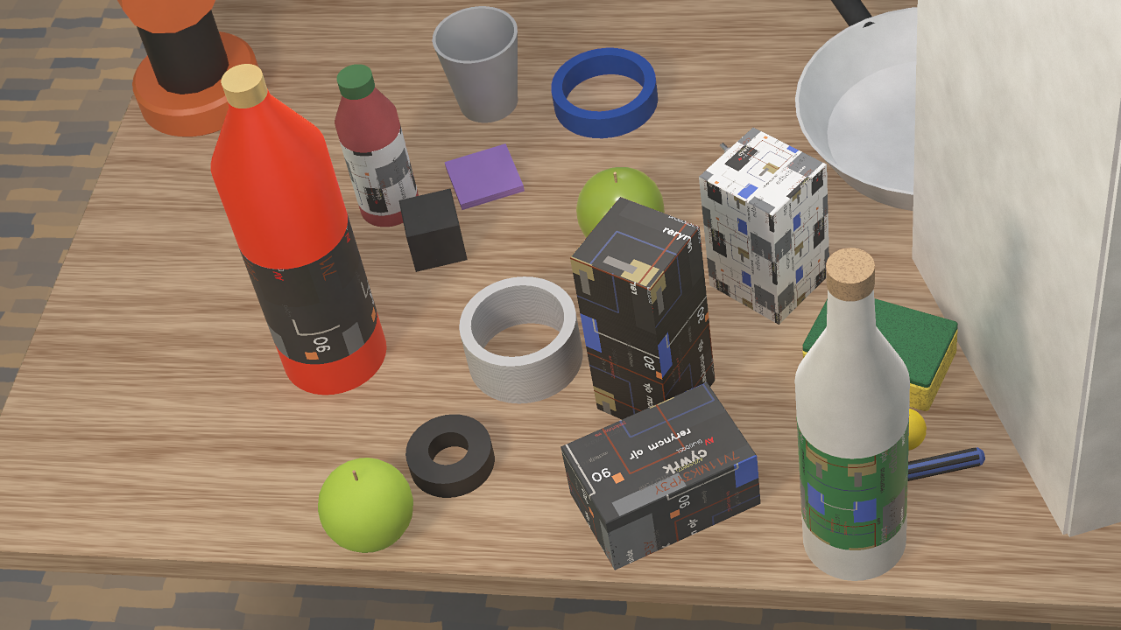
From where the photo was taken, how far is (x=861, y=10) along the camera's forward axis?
170.9 centimetres

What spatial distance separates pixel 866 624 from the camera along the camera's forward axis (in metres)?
2.376

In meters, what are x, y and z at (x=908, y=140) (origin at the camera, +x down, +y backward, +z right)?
(-0.154, -1.653, 0.306)

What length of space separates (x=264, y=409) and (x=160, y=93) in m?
0.389

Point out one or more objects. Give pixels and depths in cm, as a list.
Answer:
- tile (483, 177): 168.6 cm

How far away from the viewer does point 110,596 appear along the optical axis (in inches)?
100.42

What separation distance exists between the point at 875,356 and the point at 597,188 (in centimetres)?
42.0

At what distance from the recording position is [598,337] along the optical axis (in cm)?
142.6

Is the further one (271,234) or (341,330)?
(341,330)

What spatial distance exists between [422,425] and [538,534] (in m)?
0.135

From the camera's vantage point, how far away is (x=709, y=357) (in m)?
1.481

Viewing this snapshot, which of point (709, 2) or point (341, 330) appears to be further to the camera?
point (709, 2)

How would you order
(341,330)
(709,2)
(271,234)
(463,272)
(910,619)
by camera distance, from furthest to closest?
(910,619), (709,2), (463,272), (341,330), (271,234)

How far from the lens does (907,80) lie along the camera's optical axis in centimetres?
170.3

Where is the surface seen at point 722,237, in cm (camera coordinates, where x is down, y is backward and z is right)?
(-6.2, -151.2, 13.1)

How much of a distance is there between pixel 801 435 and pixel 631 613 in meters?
1.191

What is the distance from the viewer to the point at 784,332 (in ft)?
5.029

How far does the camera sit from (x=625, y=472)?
1383 mm
